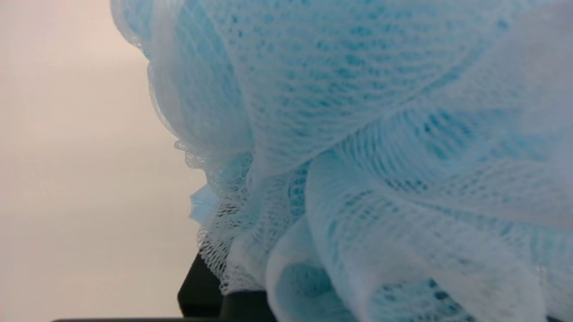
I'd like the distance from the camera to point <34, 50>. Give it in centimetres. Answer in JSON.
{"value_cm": 24.7}
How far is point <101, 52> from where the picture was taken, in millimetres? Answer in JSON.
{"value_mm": 240}
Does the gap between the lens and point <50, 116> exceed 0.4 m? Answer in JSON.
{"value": false}
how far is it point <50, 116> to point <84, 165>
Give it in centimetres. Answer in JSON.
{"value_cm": 5.1}
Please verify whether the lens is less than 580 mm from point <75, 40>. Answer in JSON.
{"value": true}
